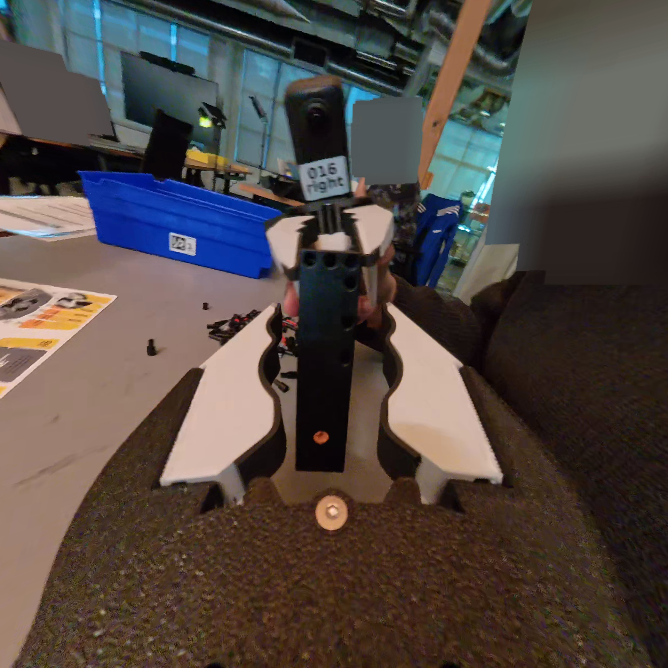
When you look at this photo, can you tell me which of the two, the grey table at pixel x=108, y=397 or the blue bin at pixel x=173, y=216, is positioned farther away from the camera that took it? blue bin
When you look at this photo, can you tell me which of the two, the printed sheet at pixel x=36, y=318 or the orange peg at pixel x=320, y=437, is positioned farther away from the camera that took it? printed sheet
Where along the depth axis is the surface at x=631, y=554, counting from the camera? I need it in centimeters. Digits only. 13.0
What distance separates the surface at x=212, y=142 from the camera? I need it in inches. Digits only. 161.7
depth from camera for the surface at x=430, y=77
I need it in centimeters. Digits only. 375.8
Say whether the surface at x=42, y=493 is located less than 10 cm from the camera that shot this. No.
